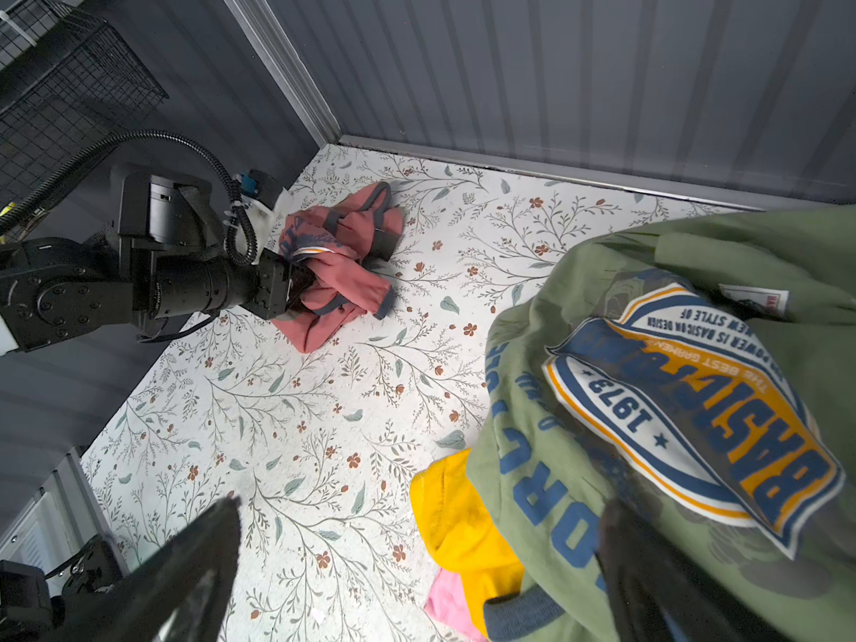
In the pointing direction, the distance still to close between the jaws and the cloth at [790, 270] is 17 cm.
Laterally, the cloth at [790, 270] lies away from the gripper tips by 26 cm to the right.
